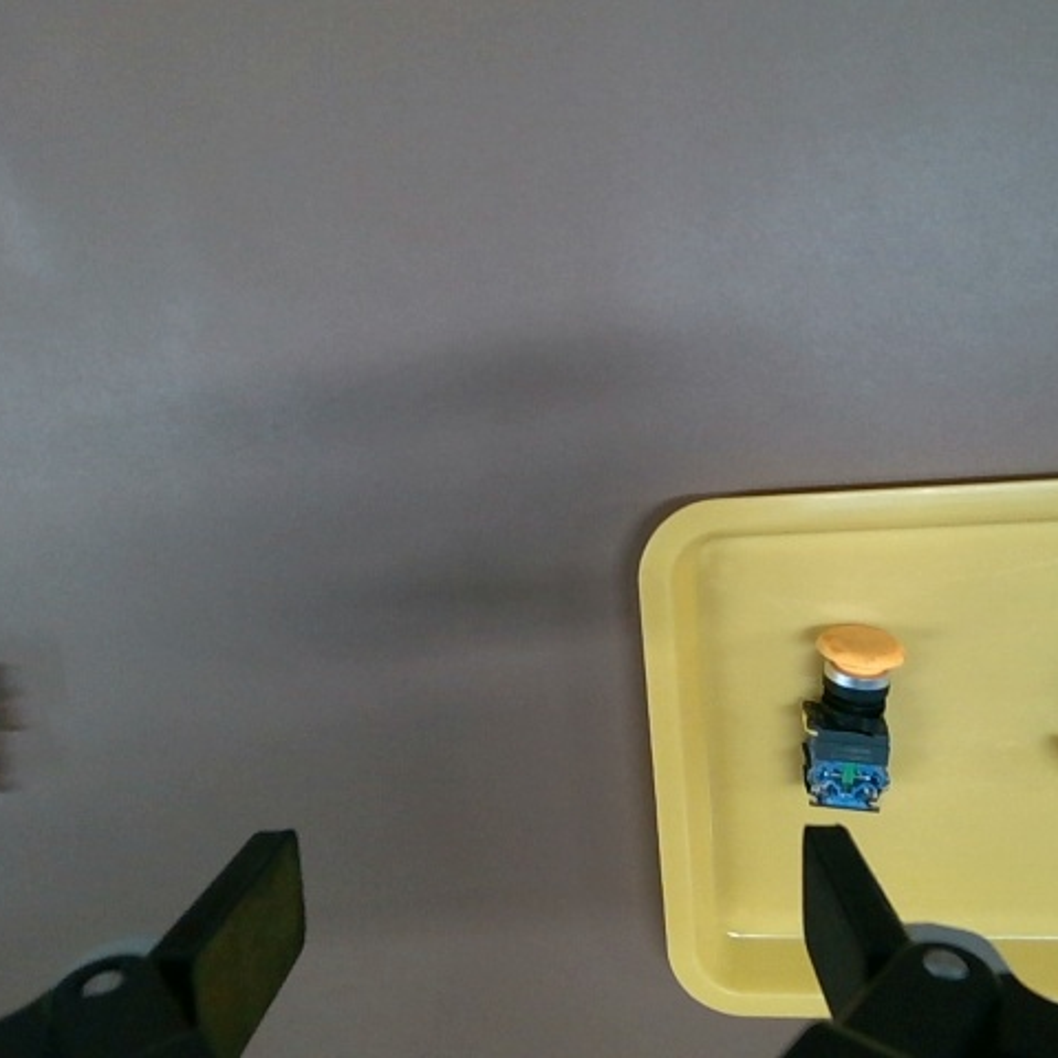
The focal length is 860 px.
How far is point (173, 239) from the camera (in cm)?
39.5
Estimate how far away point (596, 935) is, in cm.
45.4
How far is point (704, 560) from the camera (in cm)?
39.8
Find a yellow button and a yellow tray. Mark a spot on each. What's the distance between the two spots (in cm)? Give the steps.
Yellow button: at (860, 651), depth ≈ 37.4 cm
Yellow tray: at (1028, 594), depth ≈ 38.5 cm
Difference in the image plane ≈ 8.3 cm
Depth difference = 38.5 - 37.4 = 1.1 cm
Total distance = sqrt(difference in the image plane^2 + depth difference^2) = sqrt(8.3^2 + 1.1^2) = 8.4 cm
